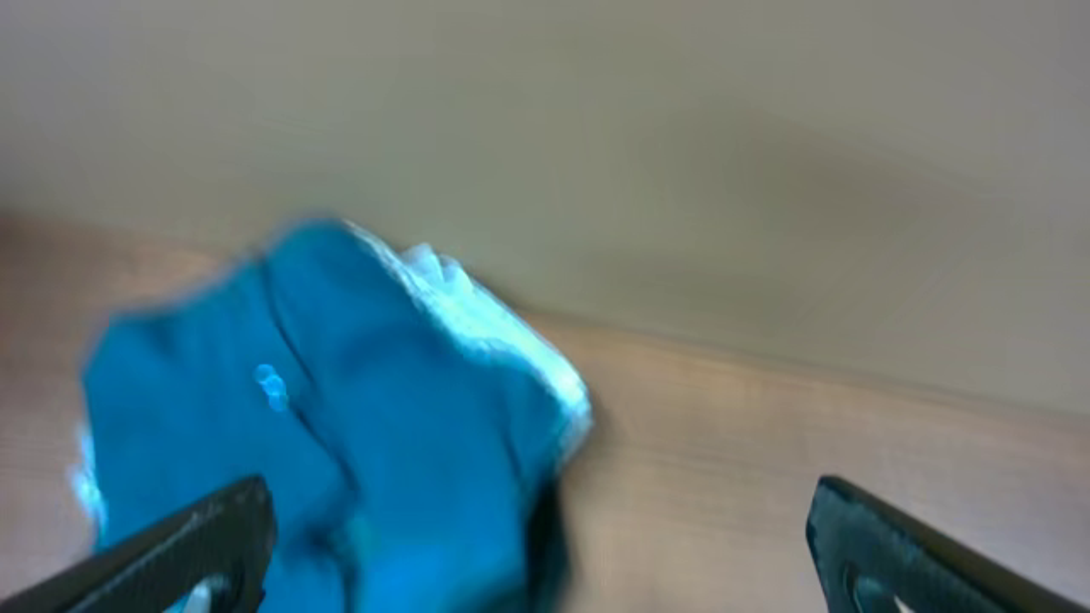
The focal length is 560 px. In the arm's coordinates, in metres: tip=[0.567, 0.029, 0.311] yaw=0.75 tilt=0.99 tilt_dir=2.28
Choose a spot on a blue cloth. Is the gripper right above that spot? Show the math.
Blue cloth: at (293, 380)
Spot straight below the gripper: (512, 590)
Error right in the picture ≈ -0.130 m
Error up in the picture ≈ 0.103 m
Picture right, in the arm's axes = (cos(yaw), sin(yaw)) = (cos(0.75), sin(0.75)) = (0.732, 0.682)
Picture up, in the arm's axes = (-sin(yaw), cos(yaw)) = (-0.682, 0.732)
Move = error right * picture right + error up * picture up = -0.130 * (0.732, 0.682) + 0.103 * (-0.682, 0.732) = (-0.165, -0.013) m
Target = tip + move = (0.567, 0.029) + (-0.165, -0.013) = (0.402, 0.016) m
Distance to move = sqrt((-0.165)^2 + (-0.013)^2) = 0.166 m
Lined up (within 0.02 m)? 0.166 >= 0.02, so no
